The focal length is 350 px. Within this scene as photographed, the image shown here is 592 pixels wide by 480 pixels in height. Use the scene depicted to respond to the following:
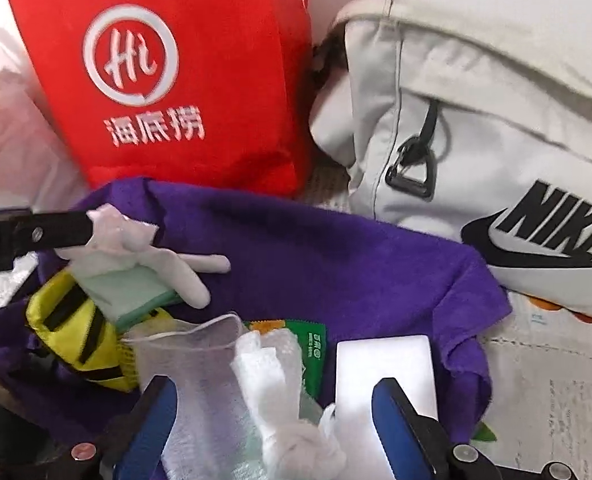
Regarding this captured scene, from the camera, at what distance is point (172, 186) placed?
288 mm

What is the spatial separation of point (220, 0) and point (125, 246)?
17.4cm

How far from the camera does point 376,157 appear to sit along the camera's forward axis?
0.232 metres

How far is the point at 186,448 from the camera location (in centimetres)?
13.5

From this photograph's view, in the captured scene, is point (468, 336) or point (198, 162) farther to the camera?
point (198, 162)

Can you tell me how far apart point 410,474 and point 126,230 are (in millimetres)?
204

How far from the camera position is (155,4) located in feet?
0.614

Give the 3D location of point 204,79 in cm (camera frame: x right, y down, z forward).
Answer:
(-6.3, -11.7, 22.8)

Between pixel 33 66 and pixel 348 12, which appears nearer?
pixel 348 12

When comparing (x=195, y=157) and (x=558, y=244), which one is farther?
(x=195, y=157)

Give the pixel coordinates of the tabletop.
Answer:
(581, 389)

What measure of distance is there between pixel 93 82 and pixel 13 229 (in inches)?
7.57

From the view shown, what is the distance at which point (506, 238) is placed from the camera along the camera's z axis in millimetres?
199

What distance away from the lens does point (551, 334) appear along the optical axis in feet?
0.677

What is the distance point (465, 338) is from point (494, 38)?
0.176m

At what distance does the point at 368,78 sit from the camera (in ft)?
0.685

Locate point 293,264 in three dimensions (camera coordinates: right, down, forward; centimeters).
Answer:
(-0.2, 1.8, 25.7)

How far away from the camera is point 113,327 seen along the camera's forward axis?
7.56 inches
